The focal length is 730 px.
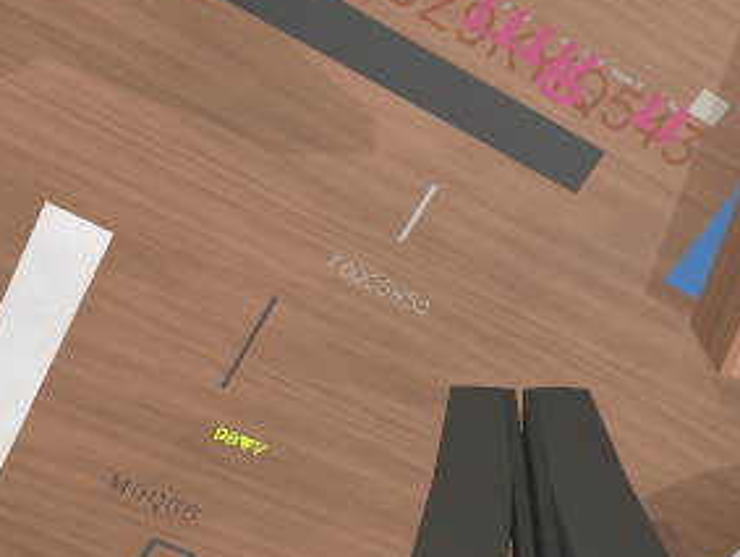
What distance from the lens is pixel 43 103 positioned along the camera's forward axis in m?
0.153

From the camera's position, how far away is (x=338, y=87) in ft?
0.477

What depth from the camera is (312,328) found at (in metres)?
0.176

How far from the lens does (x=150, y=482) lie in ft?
0.669

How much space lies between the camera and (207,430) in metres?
0.194

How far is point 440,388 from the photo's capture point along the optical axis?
18.2 centimetres
